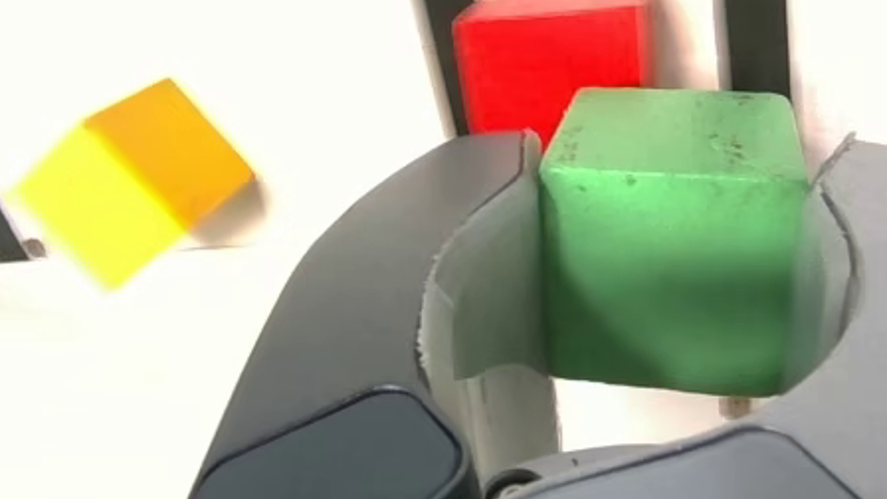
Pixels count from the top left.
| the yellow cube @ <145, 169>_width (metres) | 0.054 |
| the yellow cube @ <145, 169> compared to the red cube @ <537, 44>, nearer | red cube |
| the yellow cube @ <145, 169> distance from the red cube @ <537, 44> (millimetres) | 120 |
